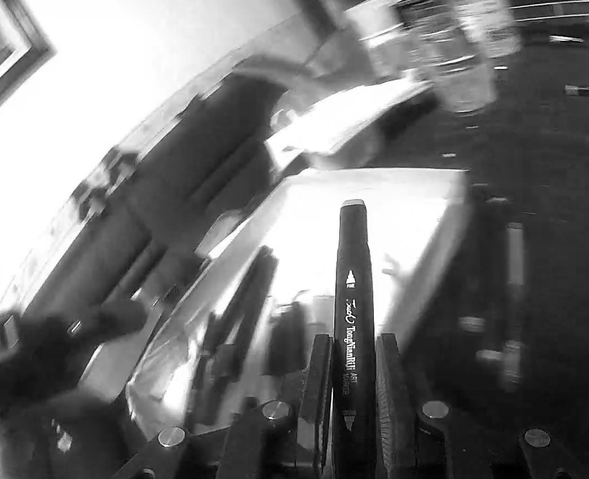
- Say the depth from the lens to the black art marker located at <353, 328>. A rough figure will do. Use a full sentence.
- From the lens, the black art marker located at <353, 328> is about 117 millimetres away.
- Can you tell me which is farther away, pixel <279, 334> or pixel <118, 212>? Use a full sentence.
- Measured from the camera, the farther of pixel <279, 334> and pixel <118, 212> is pixel <118, 212>.
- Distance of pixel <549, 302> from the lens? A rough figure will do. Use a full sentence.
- In this image, the depth of pixel <549, 302> is roughly 172 millimetres.
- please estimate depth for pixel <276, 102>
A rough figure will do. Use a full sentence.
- In camera coordinates, pixel <276, 102> has a depth of 1349 millimetres.
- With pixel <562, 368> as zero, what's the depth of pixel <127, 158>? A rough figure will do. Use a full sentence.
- Relative to the camera, pixel <127, 158> is deeper than pixel <562, 368> by 1047 millimetres.
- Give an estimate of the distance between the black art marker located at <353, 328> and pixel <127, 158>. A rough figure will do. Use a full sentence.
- A string stretched from the black art marker located at <353, 328> to pixel <127, 158> would measure 1313 millimetres.
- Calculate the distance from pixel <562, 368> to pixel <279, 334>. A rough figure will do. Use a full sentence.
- Pixel <562, 368> and pixel <279, 334> sit about 215 millimetres from each other.
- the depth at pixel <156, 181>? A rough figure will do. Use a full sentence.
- Pixel <156, 181> lies at roughly 1176 millimetres from the camera.
